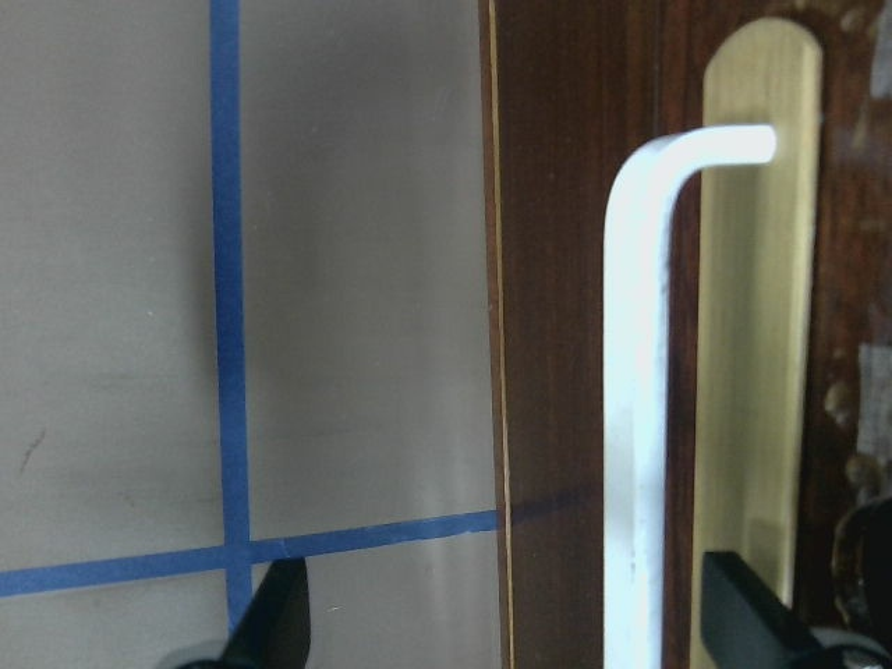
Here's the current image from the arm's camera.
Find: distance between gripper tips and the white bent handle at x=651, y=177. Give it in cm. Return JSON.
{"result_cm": 9.9}
